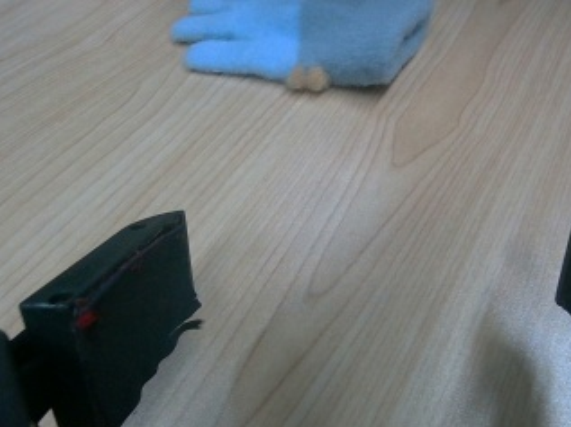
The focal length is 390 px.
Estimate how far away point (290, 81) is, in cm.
17.5
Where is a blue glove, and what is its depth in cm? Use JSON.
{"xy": [308, 42], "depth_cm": 17.4}
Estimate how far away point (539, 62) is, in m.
0.177
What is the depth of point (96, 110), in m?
0.178
